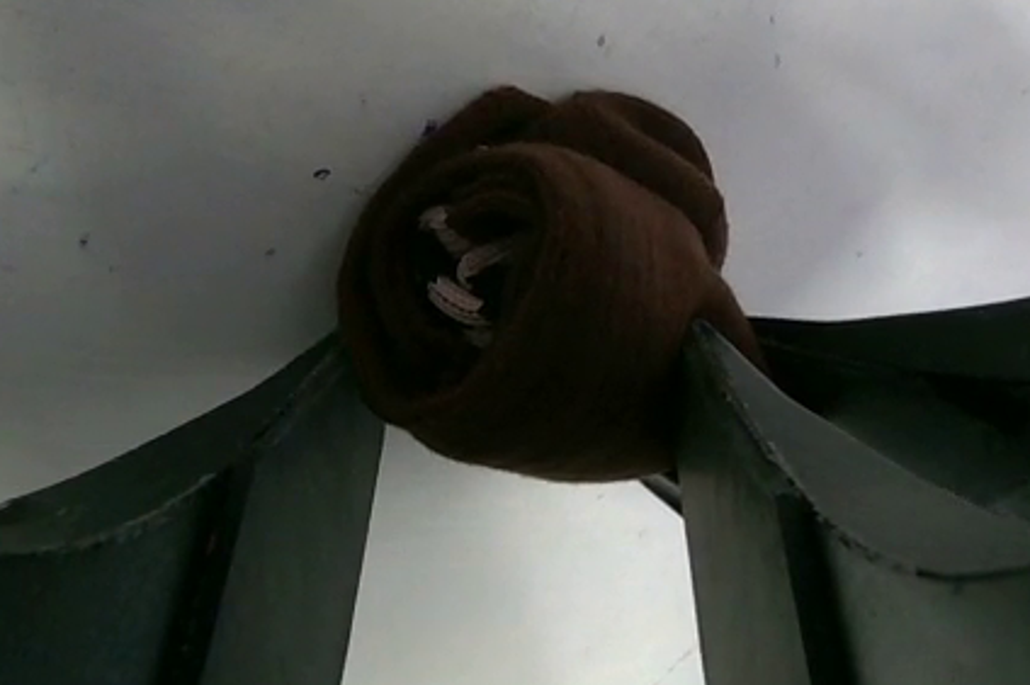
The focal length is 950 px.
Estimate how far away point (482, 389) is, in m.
0.122
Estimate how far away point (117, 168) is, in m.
0.112
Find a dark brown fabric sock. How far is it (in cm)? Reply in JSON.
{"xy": [530, 265], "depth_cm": 12.2}
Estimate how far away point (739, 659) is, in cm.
8.8
